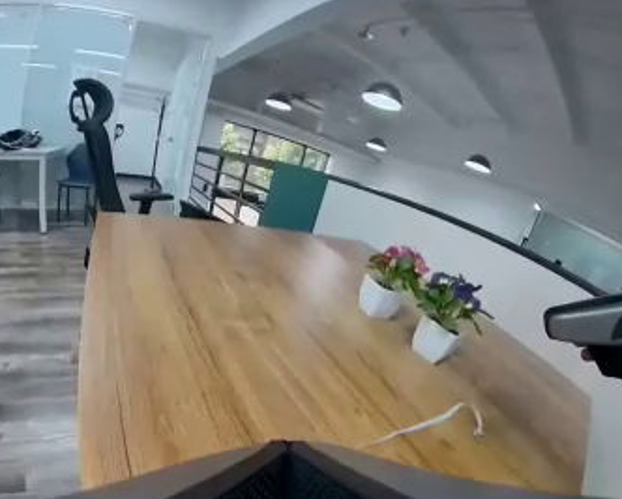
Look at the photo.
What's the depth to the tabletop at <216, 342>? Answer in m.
0.321

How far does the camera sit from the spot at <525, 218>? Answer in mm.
5496

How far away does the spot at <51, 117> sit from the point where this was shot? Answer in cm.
234.3

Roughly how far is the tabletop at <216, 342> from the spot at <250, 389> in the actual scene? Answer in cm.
8.3

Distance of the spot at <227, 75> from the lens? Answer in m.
5.531

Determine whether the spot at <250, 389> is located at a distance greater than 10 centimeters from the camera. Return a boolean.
True

